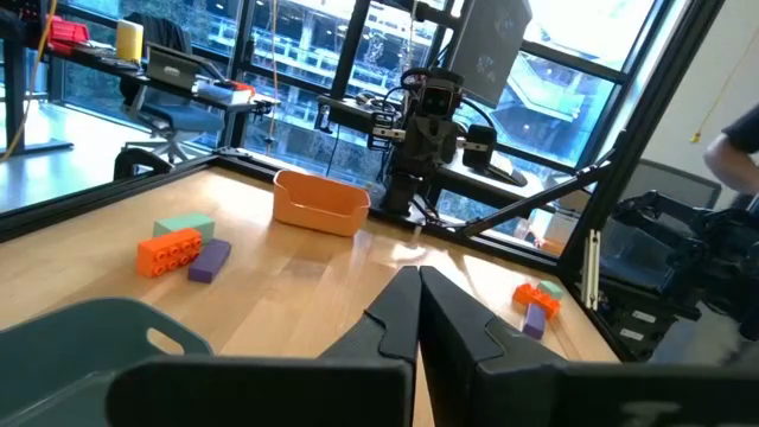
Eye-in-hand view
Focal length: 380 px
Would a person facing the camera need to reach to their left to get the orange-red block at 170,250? no
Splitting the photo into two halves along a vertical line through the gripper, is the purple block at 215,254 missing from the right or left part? right
